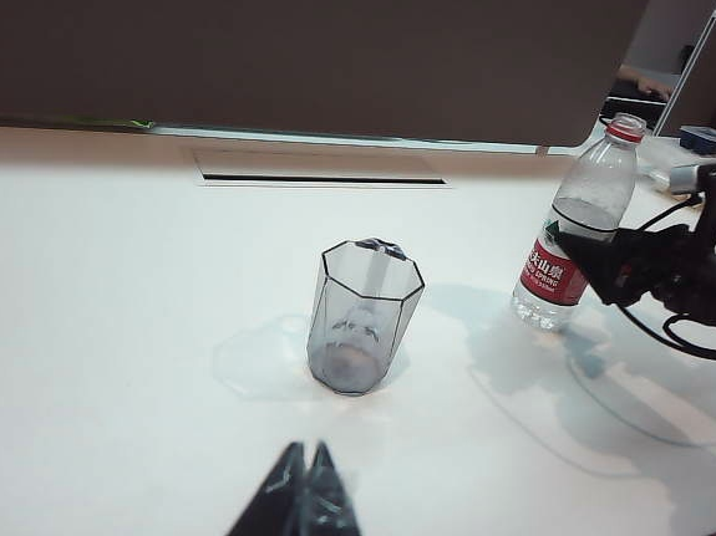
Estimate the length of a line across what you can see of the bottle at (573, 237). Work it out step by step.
Actual size ≈ 22.9 cm
Opposite edges: (532, 325), (631, 116)
Size in pixels = sqrt((631 - 532)^2 + (325 - 116)^2) = 231 px
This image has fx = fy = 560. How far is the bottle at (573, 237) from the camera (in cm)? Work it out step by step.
Distance from the camera = focal length * actual size / size in pixels = 560 * 22.9 / 231 = 55.5 cm
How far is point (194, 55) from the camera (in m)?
0.763
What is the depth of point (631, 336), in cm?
62.8
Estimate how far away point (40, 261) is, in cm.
51.4
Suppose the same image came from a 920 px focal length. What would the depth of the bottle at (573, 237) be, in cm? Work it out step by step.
Distance from the camera = focal length * actual size / size in pixels = 920 * 22.9 / 231 = 91.2 cm
